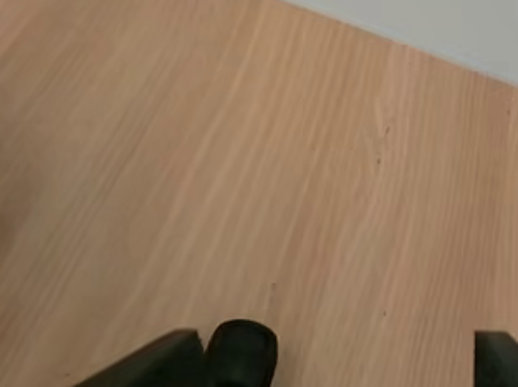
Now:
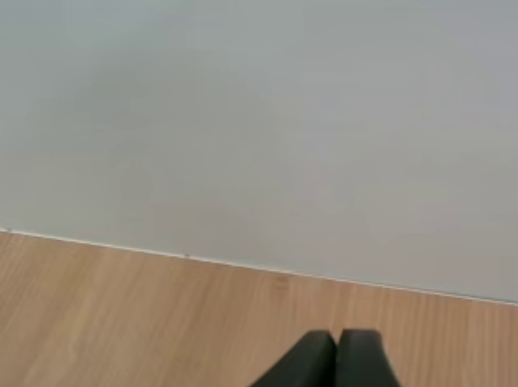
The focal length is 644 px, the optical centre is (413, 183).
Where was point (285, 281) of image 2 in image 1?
out of view
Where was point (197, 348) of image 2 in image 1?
[71, 8]
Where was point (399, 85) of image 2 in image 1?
out of view
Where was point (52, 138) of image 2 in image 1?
out of view
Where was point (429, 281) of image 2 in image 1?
[354, 8]
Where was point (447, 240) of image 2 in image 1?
out of view
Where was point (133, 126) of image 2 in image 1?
out of view
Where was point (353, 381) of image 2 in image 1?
on the gripper
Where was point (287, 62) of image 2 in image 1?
out of view
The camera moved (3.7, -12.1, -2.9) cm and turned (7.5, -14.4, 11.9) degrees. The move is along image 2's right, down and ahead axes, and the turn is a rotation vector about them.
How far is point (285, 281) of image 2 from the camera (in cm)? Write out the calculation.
Match in image 1: out of view, so can't triangulate
Depth ≈ 44.3 cm
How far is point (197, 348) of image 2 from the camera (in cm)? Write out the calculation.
Match in image 1: (71, 8)
Lens distortion: small
Corrected for the turn = (71, 8) rotated by (-7.5, 14.4, -11.9) degrees = (245, 158)
Shift in y = 158 - 348 = -190 px
Pixels from centre = 158 - 183 = -25 px
Depth = (focal length * move down - pixels from centre * move ahead) / shift = (644 * (-12.1) - (-25) * (-2.9)) / (-190) = (-7792.4 - 72.5) / (-190) = -7864.9 / (-190) = 41.4 cm
